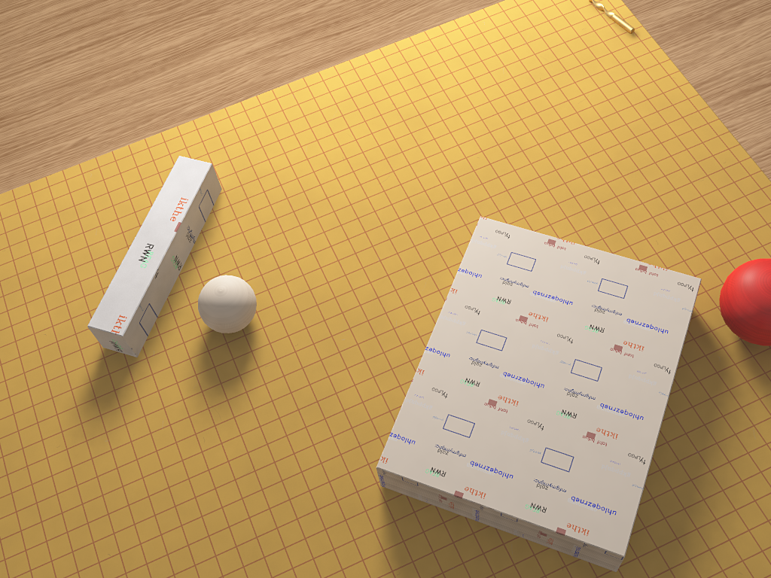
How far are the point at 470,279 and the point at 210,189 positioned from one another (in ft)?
0.946

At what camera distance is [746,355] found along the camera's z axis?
853 mm

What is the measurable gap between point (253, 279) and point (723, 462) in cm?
46.1

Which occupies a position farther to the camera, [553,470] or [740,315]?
[740,315]

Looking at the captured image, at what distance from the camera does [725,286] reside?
838 millimetres

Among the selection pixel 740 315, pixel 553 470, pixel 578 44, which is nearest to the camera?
pixel 553 470

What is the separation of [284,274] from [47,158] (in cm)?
115.5

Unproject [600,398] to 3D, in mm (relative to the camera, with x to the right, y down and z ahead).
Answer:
(178, 91, 791)

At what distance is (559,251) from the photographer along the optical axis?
2.834ft

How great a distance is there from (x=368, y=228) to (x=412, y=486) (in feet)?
0.925

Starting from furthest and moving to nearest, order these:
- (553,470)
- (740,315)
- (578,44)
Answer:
(578,44), (740,315), (553,470)

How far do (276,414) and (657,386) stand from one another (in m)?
0.333

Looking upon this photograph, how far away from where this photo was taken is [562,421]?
78.4cm

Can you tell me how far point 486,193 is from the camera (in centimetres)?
96.1

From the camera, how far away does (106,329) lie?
0.864 metres

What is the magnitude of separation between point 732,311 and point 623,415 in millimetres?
141

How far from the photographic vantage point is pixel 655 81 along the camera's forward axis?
3.332 feet

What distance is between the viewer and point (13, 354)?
91.1 cm

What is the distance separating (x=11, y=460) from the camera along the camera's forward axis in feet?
2.811

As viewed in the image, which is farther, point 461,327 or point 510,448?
point 461,327

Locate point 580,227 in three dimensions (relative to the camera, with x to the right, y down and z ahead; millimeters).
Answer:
(191, -60, 933)

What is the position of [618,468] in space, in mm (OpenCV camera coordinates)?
(186, 143, 761)
